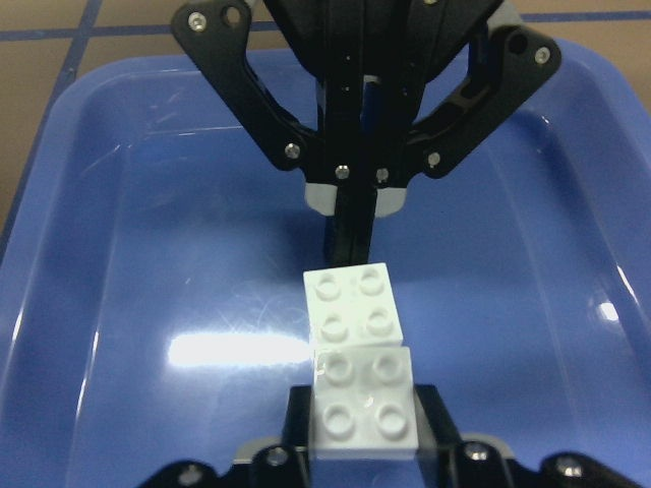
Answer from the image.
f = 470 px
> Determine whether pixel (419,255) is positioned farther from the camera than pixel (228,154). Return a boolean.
false
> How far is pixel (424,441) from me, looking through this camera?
about 12.2cm
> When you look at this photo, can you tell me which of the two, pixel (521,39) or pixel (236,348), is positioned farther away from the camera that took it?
pixel (236,348)
